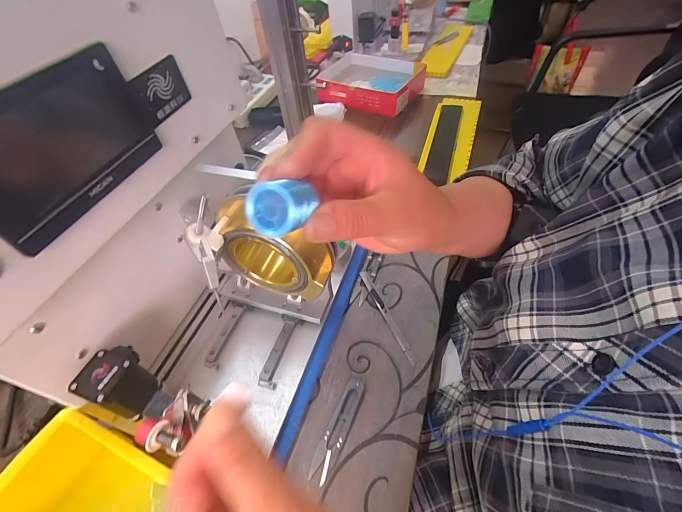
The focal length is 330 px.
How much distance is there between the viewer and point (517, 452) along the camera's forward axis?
0.208 meters

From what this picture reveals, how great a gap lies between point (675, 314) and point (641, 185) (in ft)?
0.309

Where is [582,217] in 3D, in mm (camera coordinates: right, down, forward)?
(175, -28, 241)

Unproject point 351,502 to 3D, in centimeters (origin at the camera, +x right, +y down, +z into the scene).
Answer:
(1.0, 23.0, 31.0)

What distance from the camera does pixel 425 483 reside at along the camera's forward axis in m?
0.340

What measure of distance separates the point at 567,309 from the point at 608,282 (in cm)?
3.1

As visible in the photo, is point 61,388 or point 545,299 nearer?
point 545,299

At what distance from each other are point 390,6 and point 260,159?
558 millimetres

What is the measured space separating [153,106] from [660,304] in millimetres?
379

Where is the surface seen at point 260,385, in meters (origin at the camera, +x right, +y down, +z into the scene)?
(-0.089, 0.143, 0.367)

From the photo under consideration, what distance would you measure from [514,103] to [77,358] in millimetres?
1241

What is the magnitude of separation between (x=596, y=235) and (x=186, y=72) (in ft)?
1.218

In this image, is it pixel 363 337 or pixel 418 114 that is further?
pixel 418 114

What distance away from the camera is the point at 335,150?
7.76 inches

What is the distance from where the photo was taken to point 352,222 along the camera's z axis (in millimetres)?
183

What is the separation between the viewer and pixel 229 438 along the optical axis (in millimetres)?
157

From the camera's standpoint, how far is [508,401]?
23.5 cm

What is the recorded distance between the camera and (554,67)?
50.49 inches

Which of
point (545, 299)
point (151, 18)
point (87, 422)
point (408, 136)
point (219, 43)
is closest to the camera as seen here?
point (545, 299)

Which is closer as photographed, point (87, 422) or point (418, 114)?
point (87, 422)

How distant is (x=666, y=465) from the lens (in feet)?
0.482

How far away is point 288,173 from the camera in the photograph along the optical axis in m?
0.171

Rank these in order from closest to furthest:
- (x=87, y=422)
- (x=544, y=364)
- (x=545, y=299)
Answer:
(x=544, y=364)
(x=545, y=299)
(x=87, y=422)
